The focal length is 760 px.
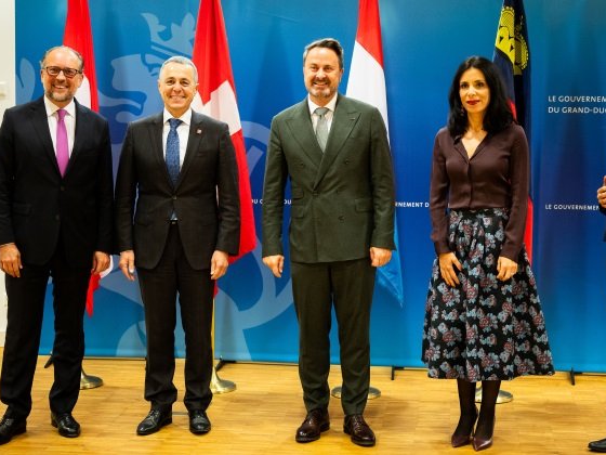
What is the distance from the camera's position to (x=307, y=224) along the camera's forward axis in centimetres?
343

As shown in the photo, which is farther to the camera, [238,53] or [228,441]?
[238,53]

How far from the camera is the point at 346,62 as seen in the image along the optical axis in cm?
475

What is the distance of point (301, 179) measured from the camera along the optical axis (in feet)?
11.3

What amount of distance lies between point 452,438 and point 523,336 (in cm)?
57

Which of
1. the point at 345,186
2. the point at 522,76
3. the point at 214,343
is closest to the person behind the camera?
the point at 345,186

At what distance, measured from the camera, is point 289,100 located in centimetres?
482

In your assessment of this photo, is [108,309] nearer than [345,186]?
No

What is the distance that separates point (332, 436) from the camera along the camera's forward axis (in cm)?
357

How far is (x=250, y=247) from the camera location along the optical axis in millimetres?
4495

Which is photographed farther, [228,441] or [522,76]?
[522,76]

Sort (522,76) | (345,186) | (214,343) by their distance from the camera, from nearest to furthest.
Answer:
(345,186) < (522,76) < (214,343)

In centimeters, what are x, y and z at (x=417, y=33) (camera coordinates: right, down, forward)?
(70, -119, 467)

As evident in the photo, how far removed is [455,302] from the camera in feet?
10.8

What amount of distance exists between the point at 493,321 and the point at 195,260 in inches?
54.2

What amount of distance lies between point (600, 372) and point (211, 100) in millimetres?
2900

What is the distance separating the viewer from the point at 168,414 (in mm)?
3755

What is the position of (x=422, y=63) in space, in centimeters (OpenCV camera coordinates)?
(74, -101, 467)

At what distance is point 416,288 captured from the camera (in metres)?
4.80

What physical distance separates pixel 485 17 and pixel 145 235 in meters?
2.47

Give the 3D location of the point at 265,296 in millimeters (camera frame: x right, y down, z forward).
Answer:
(-240, 443, 4949)

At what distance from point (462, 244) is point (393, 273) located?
1333 millimetres

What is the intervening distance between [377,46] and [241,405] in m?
2.19
